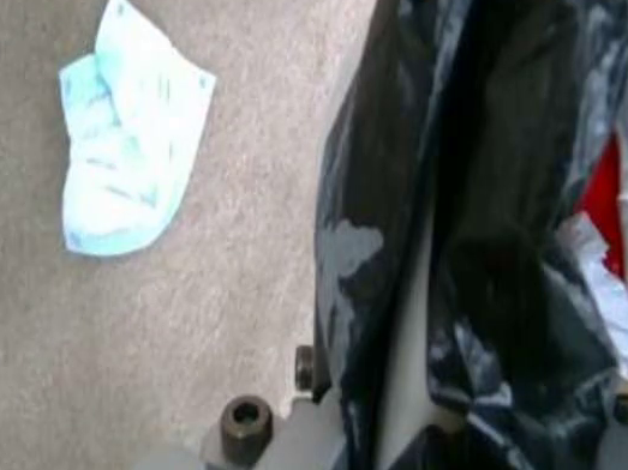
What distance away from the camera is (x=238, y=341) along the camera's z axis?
492mm

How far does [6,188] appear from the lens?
35.6cm

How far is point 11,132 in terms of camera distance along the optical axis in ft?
1.17

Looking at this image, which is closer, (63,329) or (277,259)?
(63,329)

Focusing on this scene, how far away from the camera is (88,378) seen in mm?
396

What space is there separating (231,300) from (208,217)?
5.7 cm

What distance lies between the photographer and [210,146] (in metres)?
0.46

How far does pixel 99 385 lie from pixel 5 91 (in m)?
0.15

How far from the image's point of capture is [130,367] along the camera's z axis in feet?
1.37

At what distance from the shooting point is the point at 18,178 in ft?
1.18

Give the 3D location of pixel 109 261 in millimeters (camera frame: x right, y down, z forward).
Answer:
(-137, 14, 402)

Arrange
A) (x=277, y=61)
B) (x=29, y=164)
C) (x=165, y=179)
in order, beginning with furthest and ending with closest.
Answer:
(x=277, y=61) → (x=165, y=179) → (x=29, y=164)

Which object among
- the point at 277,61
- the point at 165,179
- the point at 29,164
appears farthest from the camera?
the point at 277,61

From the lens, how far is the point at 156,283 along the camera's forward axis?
0.43 metres

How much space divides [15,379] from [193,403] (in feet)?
0.45

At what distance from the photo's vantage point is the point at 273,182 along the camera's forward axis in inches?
20.09

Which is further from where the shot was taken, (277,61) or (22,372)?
(277,61)

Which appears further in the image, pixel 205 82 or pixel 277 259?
pixel 277 259

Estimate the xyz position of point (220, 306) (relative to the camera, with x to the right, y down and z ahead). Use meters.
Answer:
(-0.074, 0.043, 0.474)

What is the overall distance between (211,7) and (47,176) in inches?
6.16

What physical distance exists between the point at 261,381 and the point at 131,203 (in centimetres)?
17.8

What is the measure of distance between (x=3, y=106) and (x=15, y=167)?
0.03 meters

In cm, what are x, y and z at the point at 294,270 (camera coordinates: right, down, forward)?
(-1.7, 2.4, 54.0)
